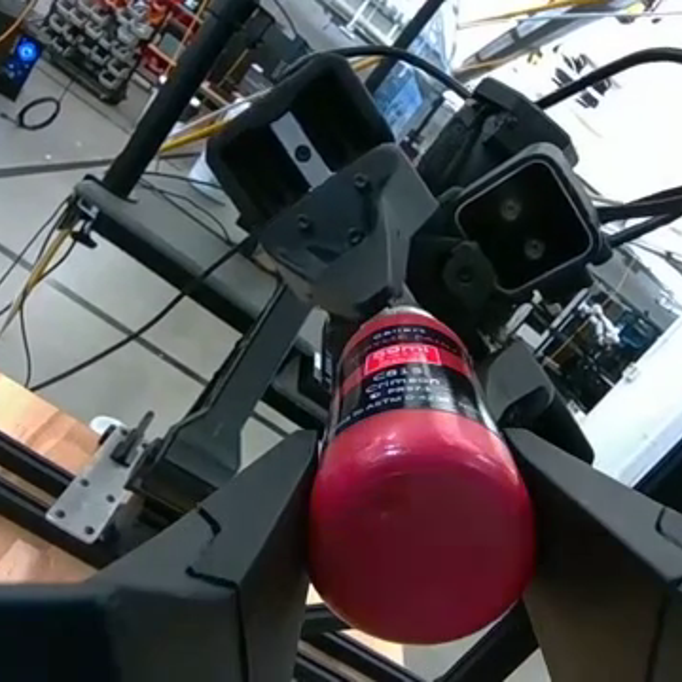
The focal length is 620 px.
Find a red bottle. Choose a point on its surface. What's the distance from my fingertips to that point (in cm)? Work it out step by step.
Where the fingertips would meet: pixel (412, 454), depth ~ 11.0 cm
Red bottle: pixel (419, 504), depth ~ 8.2 cm
Forward = object depth - fingertip depth = 8.2 - 11.0 = -2.8 cm
Right of the fingertips ~ -0.2 cm
Down from the fingertips ~ 0.2 cm
Distance = sqrt(forward**2 + right**2 + down**2) = sqrt((-2.8)**2 + (-0.2)**2 + 0.2**2) = 2.8 cm
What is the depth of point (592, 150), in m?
4.81
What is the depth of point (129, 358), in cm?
257.4
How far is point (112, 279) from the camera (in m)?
3.05
